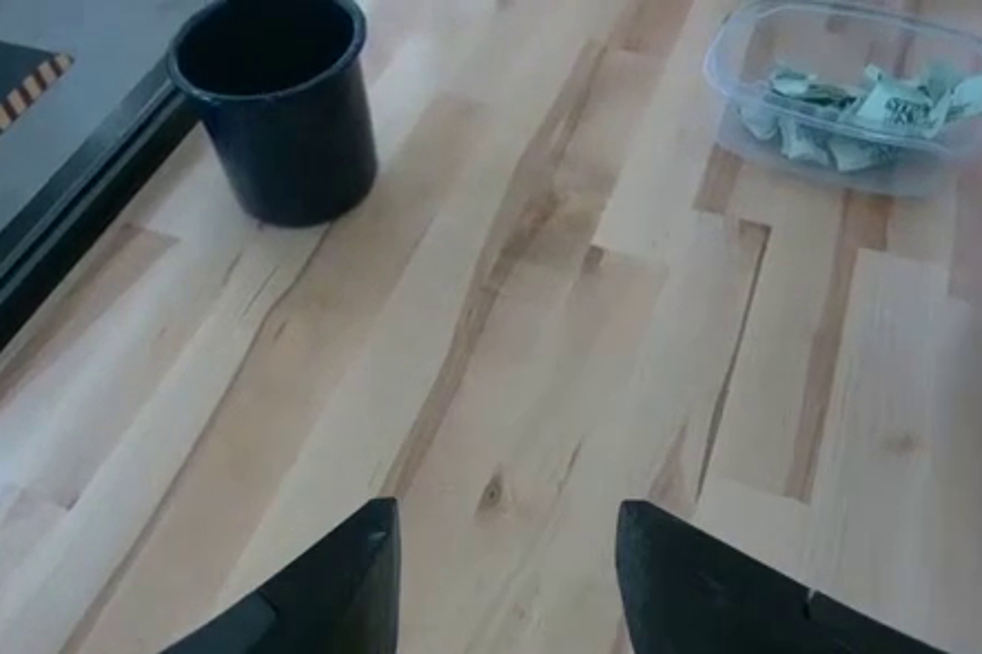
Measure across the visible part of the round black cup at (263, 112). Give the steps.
Real span ~ 8.3 cm
Edges: (202, 118), (365, 104)
Span in the image = sqrt((365 - 202)**2 + (118 - 104)**2) = 164 px
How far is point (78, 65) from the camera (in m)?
2.039
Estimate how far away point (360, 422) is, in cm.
34.3
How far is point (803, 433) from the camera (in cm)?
32.0
